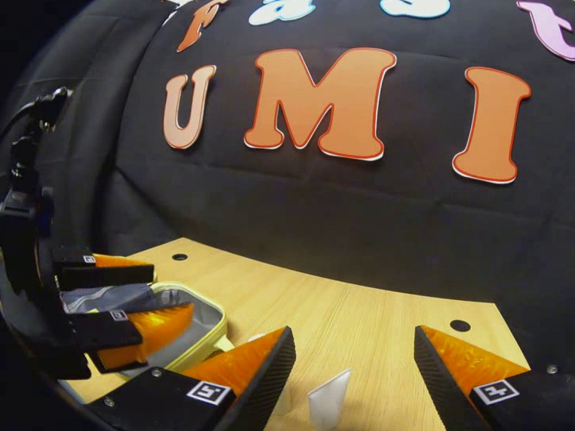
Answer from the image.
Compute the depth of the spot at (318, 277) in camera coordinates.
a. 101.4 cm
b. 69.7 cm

b. 69.7 cm

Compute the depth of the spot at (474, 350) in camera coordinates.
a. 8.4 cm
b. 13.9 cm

a. 8.4 cm

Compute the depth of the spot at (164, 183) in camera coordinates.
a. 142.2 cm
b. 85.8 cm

b. 85.8 cm

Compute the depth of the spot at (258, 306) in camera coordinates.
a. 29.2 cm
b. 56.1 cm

b. 56.1 cm

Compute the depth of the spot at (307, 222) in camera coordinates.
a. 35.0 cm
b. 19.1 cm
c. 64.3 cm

c. 64.3 cm

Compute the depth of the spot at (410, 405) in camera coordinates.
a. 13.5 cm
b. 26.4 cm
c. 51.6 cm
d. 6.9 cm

b. 26.4 cm

